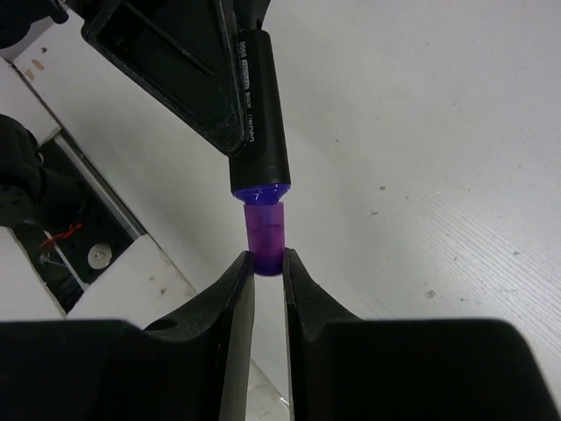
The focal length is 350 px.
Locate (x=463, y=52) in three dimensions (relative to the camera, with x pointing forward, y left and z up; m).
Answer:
(0.364, -0.192, 0.171)

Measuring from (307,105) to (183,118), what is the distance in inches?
10.15

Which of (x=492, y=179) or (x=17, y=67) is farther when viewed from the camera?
(x=17, y=67)

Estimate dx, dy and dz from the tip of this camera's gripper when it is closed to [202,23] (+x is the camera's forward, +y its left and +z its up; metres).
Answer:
(0.003, 0.030, 0.103)

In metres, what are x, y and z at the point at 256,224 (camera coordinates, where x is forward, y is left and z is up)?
(0.143, 0.011, -0.005)

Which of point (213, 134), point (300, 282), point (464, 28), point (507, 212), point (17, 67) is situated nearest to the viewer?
point (300, 282)

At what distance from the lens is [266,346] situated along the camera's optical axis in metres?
0.326

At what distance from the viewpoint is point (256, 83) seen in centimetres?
15.0

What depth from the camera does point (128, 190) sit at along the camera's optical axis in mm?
406

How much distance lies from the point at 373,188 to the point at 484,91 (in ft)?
0.494

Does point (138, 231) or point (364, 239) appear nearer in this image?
point (364, 239)

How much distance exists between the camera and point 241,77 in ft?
0.490

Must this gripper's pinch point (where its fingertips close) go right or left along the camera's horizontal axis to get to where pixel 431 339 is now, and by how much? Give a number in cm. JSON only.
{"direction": "right", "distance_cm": 1.9}

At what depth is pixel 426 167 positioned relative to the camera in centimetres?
34.0

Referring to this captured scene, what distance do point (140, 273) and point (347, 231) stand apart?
0.224 meters

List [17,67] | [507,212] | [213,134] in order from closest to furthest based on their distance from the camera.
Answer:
[213,134] → [507,212] → [17,67]

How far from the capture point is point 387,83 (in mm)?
373

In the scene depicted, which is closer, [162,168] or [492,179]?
[492,179]

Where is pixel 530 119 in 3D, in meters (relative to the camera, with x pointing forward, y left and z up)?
(0.331, -0.240, 0.090)

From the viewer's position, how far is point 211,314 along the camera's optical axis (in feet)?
0.267

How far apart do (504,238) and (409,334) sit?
13.12 inches

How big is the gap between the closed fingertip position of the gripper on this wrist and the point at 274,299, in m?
0.198

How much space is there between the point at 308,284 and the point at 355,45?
369mm

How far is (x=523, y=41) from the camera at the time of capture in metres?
0.354

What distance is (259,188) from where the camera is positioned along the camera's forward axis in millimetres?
145

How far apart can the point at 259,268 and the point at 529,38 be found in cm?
39.3

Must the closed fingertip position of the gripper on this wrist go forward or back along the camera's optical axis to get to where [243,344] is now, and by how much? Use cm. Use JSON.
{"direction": "back", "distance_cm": 5.1}
